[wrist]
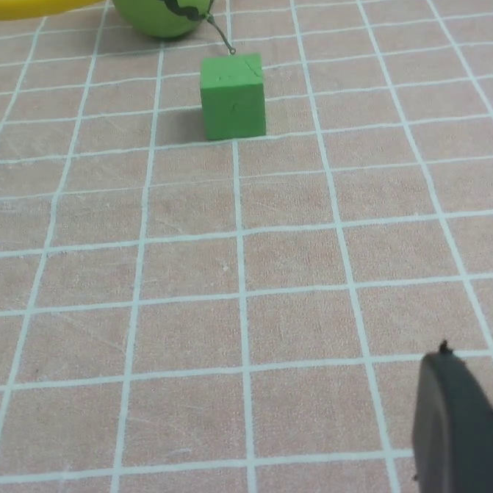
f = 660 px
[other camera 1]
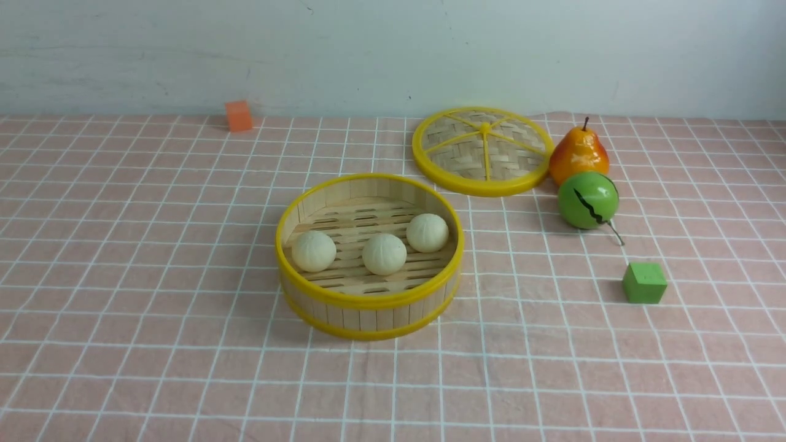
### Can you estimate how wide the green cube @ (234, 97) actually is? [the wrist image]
3.5 centimetres.

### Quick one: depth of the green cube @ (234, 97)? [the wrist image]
36.5 centimetres.

